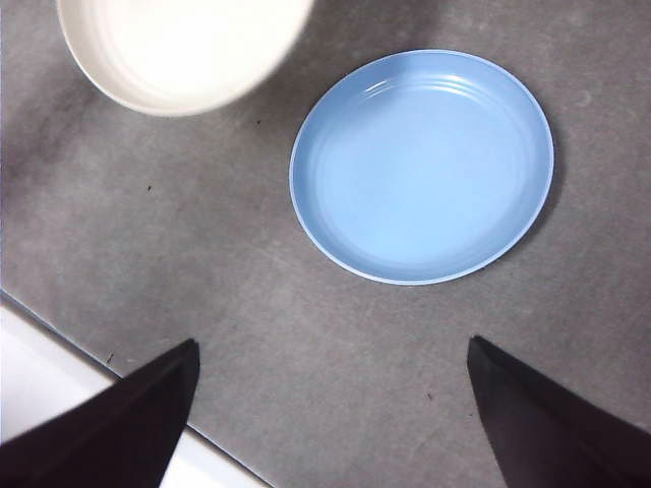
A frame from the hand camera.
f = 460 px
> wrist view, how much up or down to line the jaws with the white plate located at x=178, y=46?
3.4 inches up.
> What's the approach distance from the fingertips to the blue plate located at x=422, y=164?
10.5 inches.
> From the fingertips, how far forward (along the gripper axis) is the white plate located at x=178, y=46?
12.3 inches.
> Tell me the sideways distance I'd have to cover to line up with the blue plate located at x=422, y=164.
2.8 inches right.
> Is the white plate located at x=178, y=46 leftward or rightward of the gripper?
Left.
